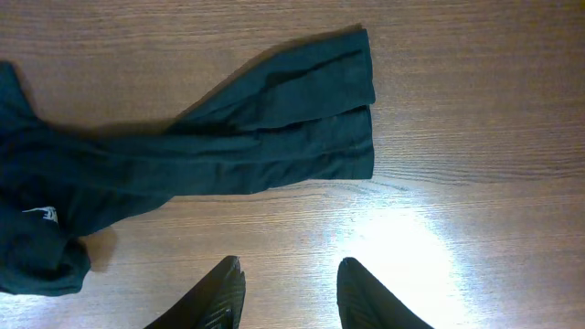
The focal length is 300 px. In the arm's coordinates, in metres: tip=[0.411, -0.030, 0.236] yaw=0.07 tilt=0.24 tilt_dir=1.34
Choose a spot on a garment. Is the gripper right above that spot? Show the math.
Garment: pixel (279, 132)
Spot straight below the gripper: (275, 154)
Gap right in the image ≈ 0.004 m
Gap up in the image ≈ 0.023 m
Image right, in the arm's axes = (cos(yaw), sin(yaw)) = (cos(0.07), sin(0.07)) = (0.998, 0.070)
Image up, in the arm's axes = (-sin(yaw), cos(yaw)) = (-0.070, 0.998)
Move = gap right · image right + gap up · image up = 0.004 · (0.998, 0.070) + 0.023 · (-0.070, 0.998) = (0.002, 0.023) m
New position = tip + move = (0.411, -0.030) + (0.002, 0.023) = (0.413, -0.007) m
Length of the move = √(0.002² + 0.023²) = 0.023 m
Lined up (within 0.02 m)? 0.023 ≥ 0.02, so no
